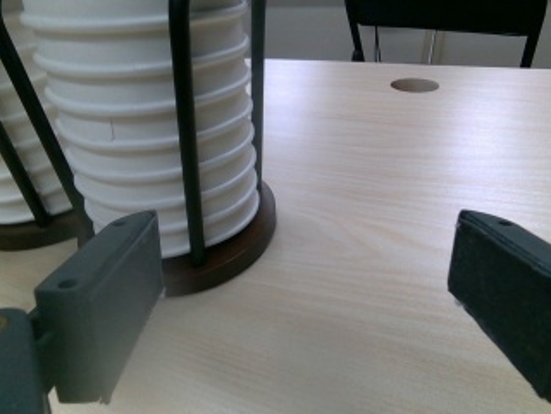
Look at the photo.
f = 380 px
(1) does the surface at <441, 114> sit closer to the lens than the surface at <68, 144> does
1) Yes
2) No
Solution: 2)
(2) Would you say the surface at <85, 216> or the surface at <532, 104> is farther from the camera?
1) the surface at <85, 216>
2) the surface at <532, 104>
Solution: 2)
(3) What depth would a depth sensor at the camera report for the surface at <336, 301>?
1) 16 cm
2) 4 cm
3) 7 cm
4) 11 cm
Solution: 1)
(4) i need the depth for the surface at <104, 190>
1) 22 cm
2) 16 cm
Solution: 2)
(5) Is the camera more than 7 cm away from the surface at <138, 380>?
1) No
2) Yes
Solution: 2)
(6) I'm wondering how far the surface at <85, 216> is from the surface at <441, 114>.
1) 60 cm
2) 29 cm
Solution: 2)
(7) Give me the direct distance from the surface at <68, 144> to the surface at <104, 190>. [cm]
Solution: 3 cm
